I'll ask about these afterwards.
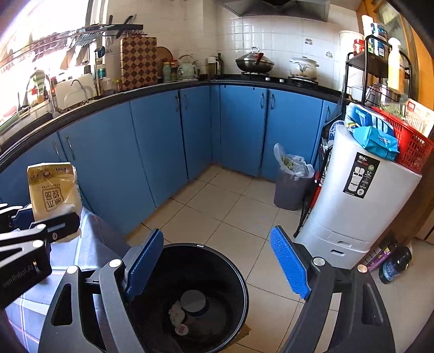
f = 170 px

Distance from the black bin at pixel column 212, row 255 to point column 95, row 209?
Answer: 26.8 inches
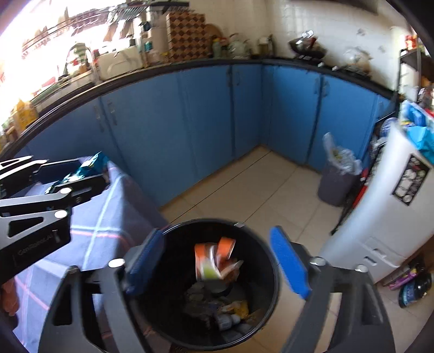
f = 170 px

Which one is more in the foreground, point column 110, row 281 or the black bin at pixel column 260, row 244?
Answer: point column 110, row 281
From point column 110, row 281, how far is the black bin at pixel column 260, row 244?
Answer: 8.9 inches
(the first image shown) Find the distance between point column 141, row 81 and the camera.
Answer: 38.6 inches
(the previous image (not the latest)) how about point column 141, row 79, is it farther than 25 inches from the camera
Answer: yes
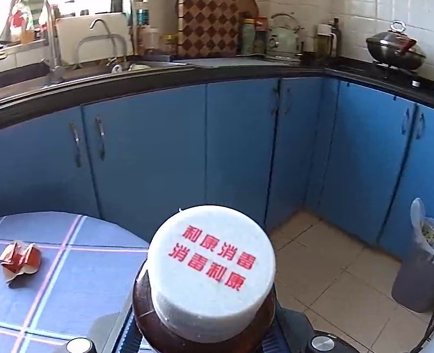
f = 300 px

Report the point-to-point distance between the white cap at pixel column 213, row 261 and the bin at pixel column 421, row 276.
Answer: 47.3 inches
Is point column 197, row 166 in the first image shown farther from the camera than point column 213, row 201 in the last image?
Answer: yes
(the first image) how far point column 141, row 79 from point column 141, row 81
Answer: 0.6 inches
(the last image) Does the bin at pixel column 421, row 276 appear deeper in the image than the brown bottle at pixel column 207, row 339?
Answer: yes
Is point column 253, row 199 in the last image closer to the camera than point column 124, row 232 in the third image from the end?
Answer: no
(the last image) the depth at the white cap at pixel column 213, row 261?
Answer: 2.5 inches
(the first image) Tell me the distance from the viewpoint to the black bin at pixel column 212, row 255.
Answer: 11.3 inches
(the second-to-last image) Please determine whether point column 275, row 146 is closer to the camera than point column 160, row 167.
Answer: no
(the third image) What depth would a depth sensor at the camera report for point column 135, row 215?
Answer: 32.8 inches
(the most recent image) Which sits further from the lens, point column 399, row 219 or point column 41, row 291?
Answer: point column 399, row 219
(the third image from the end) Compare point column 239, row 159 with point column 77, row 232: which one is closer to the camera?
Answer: point column 77, row 232
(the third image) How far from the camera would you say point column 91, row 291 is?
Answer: 12.7 inches
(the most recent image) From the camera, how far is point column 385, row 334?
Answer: 34.5 inches
